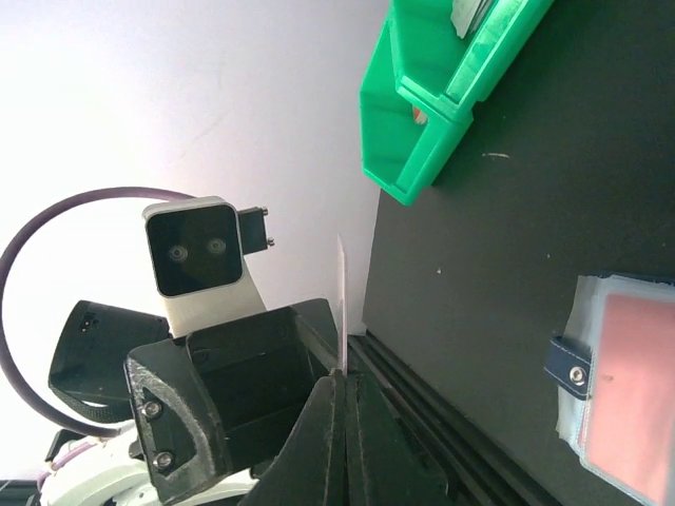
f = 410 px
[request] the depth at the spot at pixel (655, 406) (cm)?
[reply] 17.6 centimeters
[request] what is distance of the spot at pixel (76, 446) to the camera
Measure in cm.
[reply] 40.1 centimeters
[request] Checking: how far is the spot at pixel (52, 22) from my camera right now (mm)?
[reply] 609 millimeters
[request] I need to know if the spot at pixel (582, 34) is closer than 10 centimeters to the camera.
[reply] no
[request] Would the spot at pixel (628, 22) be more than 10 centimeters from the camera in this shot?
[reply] yes
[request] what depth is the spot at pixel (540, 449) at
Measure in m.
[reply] 0.256 meters
